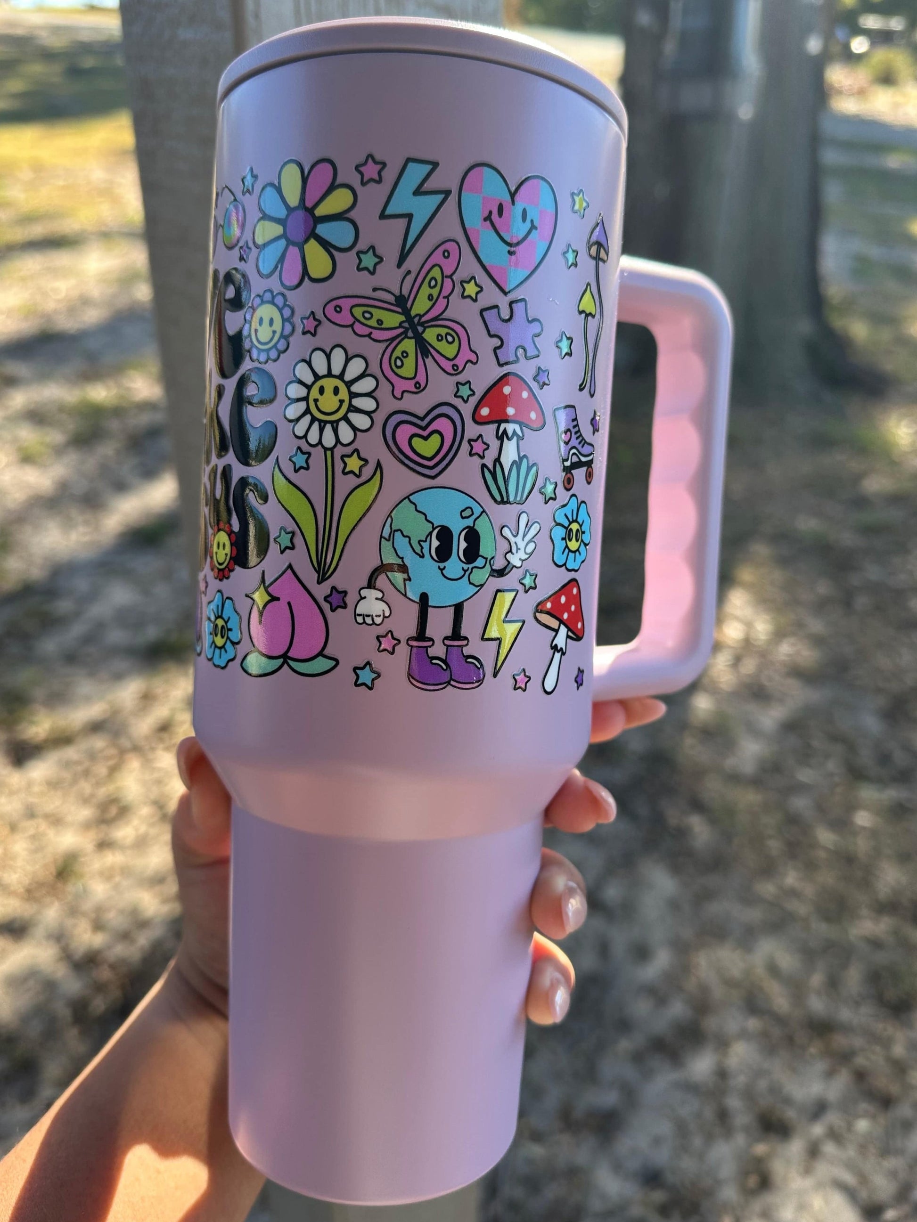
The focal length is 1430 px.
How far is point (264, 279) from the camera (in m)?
0.31
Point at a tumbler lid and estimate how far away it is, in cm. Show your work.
Location: (422, 43)
Edges: (242, 54), (617, 94)
Span in pixels = sqrt((617 - 242)**2 + (94 - 54)**2) = 377 px
Real span ~ 8.0 cm
Distance = focal length * real span / span in pixels = 1430 * 8.0 / 377 = 30.3 cm
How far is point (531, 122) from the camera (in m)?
0.31
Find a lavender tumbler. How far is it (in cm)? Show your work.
Location: (417, 567)
Edges: (374, 1200), (460, 28)
Span in pixels = sqrt((460 - 374)**2 + (1200 - 28)**2) = 1175 px
Real span ~ 26.1 cm
Distance = focal length * real span / span in pixels = 1430 * 26.1 / 1175 = 31.8 cm
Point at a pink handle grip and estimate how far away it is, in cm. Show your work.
Location: (677, 479)
Edges: (667, 688), (685, 270)
Span in pixels = sqrt((685 - 667)**2 + (688 - 270)**2) = 418 px
Real span ~ 11.5 cm
Distance = focal length * real span / span in pixels = 1430 * 11.5 / 418 = 39.3 cm
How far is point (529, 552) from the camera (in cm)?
31.8
